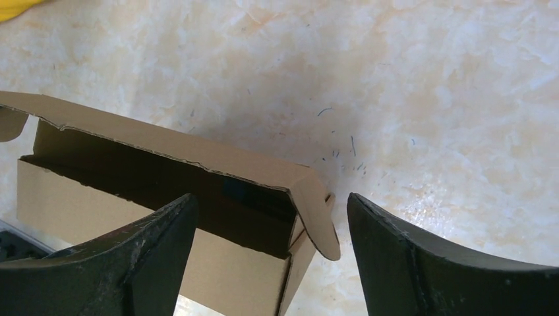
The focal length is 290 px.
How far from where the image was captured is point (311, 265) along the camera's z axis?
1.198 feet

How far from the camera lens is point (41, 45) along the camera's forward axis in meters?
0.491

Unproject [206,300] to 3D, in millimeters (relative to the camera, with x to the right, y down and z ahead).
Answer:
(-52, 100, 201)

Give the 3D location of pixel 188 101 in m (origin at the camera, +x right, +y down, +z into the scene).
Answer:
(-0.131, -0.084, 0.407)

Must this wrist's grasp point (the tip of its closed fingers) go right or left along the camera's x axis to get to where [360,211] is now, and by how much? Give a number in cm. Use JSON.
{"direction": "right", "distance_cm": 4.0}

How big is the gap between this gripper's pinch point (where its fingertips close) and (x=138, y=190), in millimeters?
152

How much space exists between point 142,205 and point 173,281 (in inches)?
4.32

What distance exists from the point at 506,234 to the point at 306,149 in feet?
0.770

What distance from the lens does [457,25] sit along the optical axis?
0.990 ft

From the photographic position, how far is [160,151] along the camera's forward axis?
0.160 meters

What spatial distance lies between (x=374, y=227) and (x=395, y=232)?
1.7 cm

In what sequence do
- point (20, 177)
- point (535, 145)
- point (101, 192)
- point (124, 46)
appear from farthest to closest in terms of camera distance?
1. point (124, 46)
2. point (535, 145)
3. point (20, 177)
4. point (101, 192)

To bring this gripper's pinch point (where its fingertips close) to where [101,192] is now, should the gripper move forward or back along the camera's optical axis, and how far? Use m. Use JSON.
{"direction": "forward", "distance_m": 0.068}

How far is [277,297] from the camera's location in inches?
7.15

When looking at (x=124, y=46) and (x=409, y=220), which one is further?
(x=124, y=46)

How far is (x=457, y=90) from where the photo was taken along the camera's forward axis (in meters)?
0.305

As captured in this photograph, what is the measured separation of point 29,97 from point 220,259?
20.2 centimetres

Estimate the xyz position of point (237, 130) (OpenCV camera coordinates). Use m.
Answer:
(-0.057, -0.040, 0.387)

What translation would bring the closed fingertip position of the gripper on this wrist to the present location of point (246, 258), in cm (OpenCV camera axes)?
(-1.7, 4.3, 3.4)

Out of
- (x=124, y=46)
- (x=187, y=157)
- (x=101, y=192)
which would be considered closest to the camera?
(x=187, y=157)

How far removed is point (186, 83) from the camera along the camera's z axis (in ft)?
1.334

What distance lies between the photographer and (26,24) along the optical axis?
0.498 meters

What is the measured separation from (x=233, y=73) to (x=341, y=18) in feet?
0.500

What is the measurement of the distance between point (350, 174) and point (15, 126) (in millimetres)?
334

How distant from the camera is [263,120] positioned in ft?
1.229

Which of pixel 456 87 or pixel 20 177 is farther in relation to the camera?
pixel 456 87

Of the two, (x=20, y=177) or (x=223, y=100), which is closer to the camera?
(x=20, y=177)
